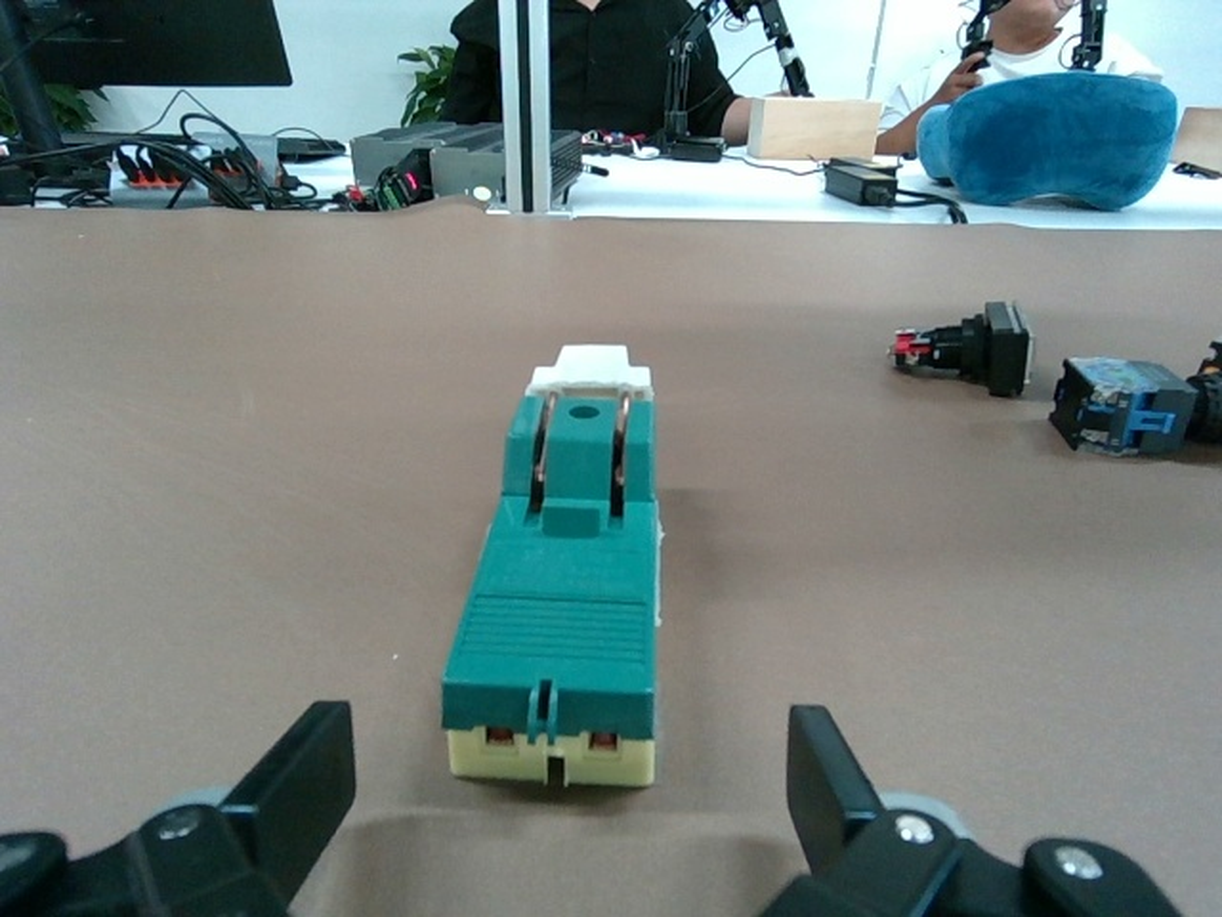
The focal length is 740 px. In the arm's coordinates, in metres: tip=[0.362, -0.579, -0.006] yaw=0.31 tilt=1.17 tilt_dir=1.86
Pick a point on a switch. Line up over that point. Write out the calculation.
Switch: at (564, 574)
Where the gripper would land: (570, 746)
Offset right in the picture ≈ -0.003 m
Offset up in the picture ≈ 0.026 m
Picture right, in the arm's axes = (cos(yaw), sin(yaw)) = (cos(0.31), sin(0.31)) = (0.952, 0.305)
Picture up, in the arm's axes = (-sin(yaw), cos(yaw)) = (-0.305, 0.952)
Move = offset right * picture right + offset up * picture up = -0.003 * (0.952, 0.305) + 0.026 * (-0.305, 0.952) = (-0.011, 0.024) m
Target = tip + move = (0.362, -0.579) + (-0.011, 0.024) = (0.351, -0.555) m
Distance to move = sqrt((-0.011)^2 + 0.024^2) = 0.026 m
Already lined up (within 0.02 m)? 0.026 >= 0.02, so no
